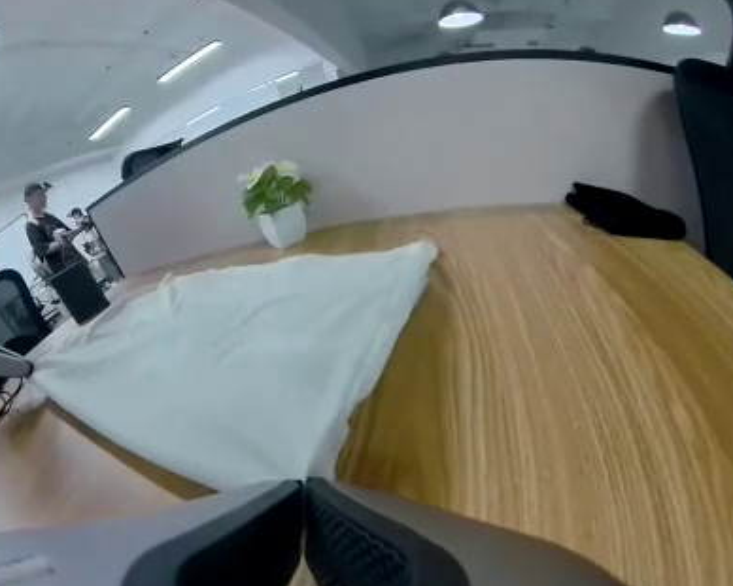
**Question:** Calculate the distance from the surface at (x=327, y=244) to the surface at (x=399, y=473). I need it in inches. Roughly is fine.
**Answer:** 15 inches

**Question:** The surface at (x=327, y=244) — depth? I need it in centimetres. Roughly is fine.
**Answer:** 46 centimetres

